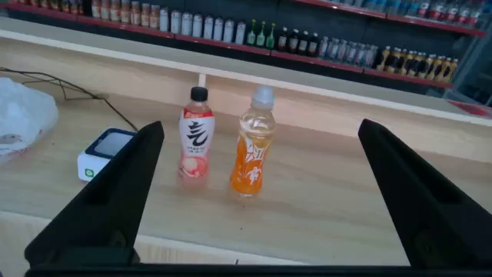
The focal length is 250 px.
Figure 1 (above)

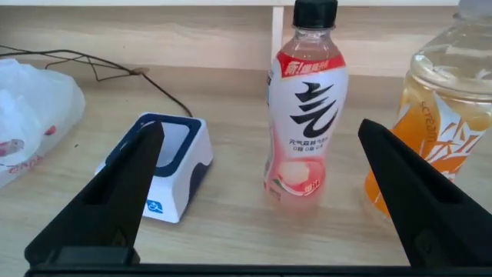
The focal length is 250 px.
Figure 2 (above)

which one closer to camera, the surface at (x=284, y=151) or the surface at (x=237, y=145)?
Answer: surface at (x=284, y=151)
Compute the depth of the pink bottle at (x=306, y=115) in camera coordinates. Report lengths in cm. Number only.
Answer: 19.3
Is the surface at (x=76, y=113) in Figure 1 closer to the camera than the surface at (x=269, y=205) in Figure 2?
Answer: No
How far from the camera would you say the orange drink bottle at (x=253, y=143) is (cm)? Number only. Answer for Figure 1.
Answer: 41.5
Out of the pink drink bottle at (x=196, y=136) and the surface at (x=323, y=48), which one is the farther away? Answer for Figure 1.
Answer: surface at (x=323, y=48)
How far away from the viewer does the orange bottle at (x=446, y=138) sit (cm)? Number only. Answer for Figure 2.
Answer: 18.8
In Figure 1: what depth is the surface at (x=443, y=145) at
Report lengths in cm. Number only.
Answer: 78.2
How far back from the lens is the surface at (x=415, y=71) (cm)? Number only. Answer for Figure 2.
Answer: 19.3
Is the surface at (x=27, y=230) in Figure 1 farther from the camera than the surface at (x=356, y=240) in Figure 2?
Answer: Yes
